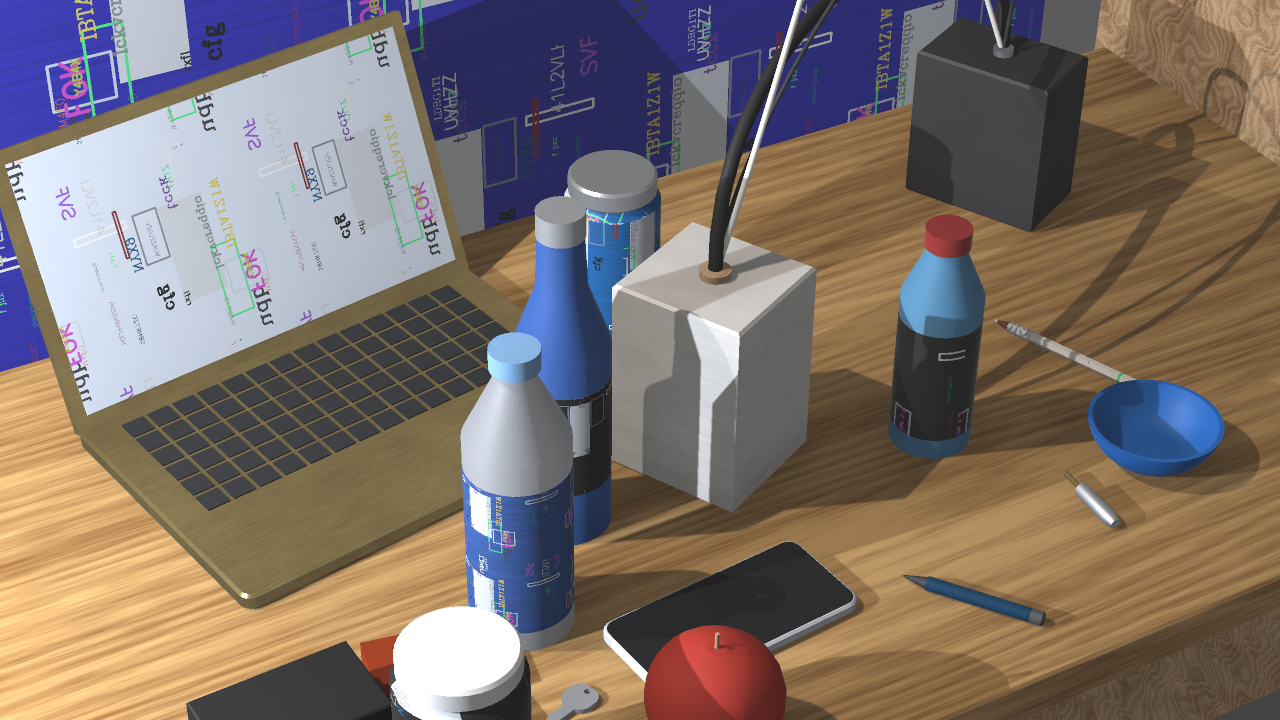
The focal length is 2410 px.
**Question:** How far does the pencil at (1064, 352) lie from the point of view of this shot, in m?
**Answer:** 1.67 metres

**Question:** What distance separates the plug at (1094, 502) from the camera, in m?
**Answer:** 1.54 metres

**Question:** How far is the jar at (460, 668) from where the picture was taken, in m?
**Answer:** 1.26 metres

**Question:** Find the distance between the spot at (498, 444) and the camera. (Unit: m)
**Answer:** 1.35 metres

**Question:** Say which is more distant from the camera: the laptop at (263, 305) or the spot at (692, 691).
**Answer:** the laptop at (263, 305)

**Question:** Determine whether the spot at (453, 273) or the spot at (701, 599) is closer to the camera.
**Answer:** the spot at (701, 599)

